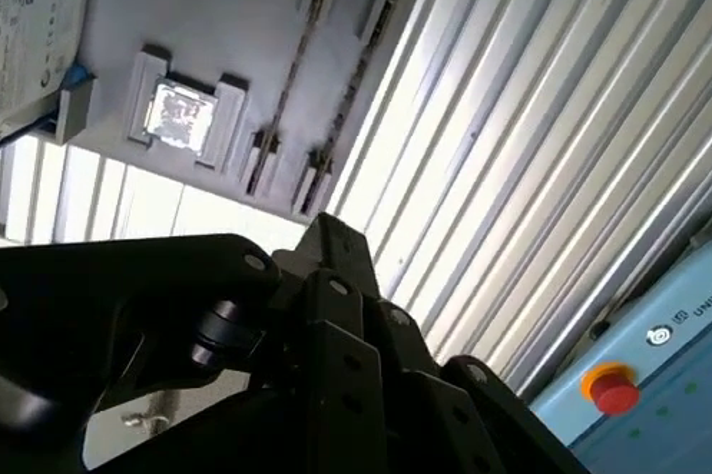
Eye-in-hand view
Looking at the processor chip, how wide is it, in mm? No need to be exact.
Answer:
~37 millimeters
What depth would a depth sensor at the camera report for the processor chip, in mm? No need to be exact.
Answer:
~332 millimeters
